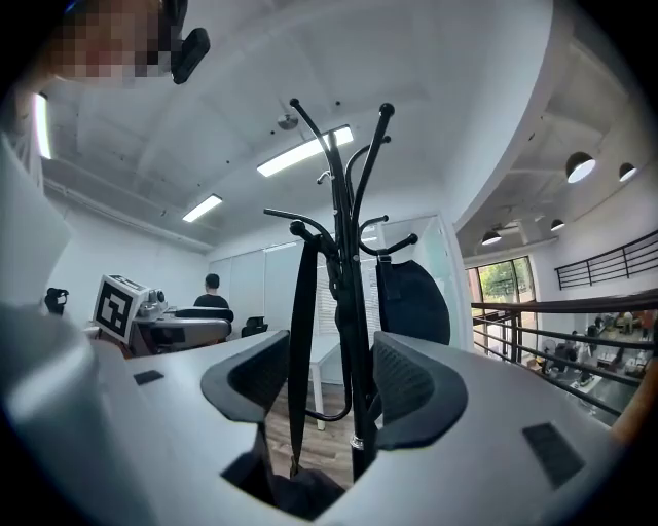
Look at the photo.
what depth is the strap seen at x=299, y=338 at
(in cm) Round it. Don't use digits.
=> Twenty-three centimetres
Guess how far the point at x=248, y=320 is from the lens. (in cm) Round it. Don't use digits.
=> Two hundred fourteen centimetres
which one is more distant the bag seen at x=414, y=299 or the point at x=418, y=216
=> The point at x=418, y=216
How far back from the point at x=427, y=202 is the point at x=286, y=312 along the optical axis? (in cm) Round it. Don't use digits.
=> Thirty-nine centimetres
